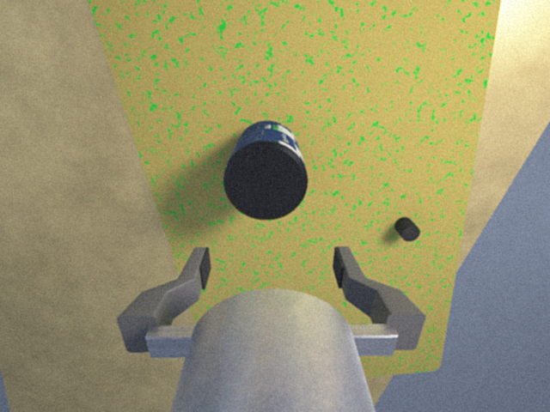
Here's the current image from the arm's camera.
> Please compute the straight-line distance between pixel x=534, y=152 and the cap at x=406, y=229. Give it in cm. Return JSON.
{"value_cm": 119.6}
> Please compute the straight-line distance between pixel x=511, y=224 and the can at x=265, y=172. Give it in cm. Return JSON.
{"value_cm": 149.9}
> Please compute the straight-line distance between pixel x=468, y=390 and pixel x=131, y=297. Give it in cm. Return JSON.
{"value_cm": 218.6}
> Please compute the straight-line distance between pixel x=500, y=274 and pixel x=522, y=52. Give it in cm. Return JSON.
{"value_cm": 147.1}
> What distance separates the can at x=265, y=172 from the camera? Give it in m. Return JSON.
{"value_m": 0.251}
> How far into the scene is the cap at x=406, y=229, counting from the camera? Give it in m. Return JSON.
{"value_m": 0.375}
